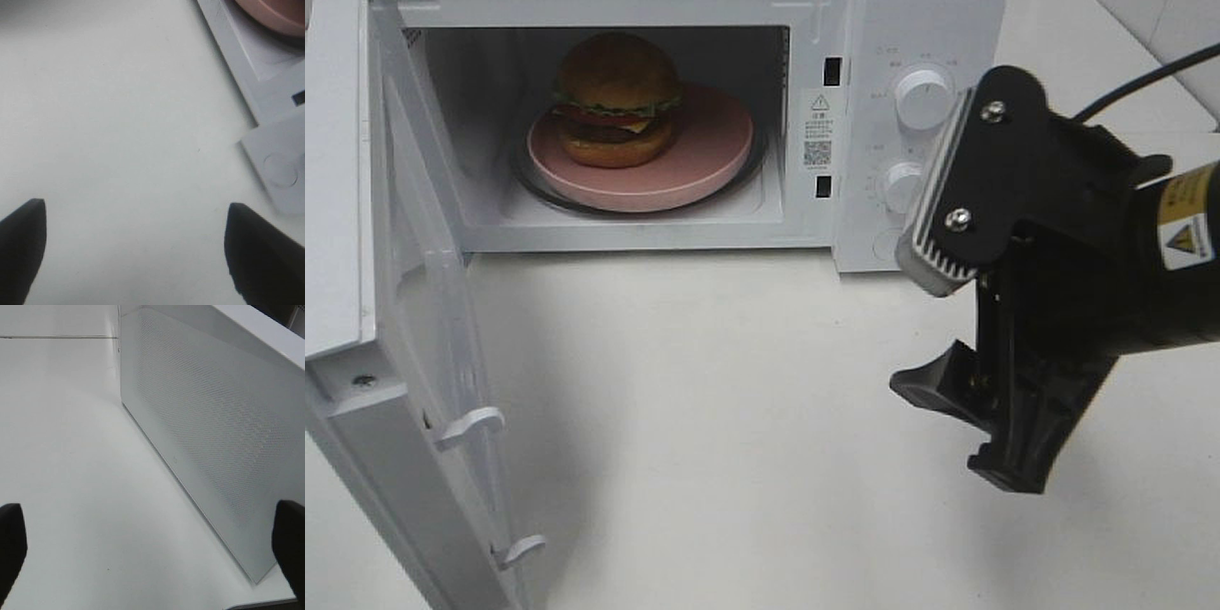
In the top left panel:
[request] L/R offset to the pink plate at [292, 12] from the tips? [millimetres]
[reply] That's 179 millimetres right.
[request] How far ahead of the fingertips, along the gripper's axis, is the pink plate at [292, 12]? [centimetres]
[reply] 28.7 centimetres from the fingertips.
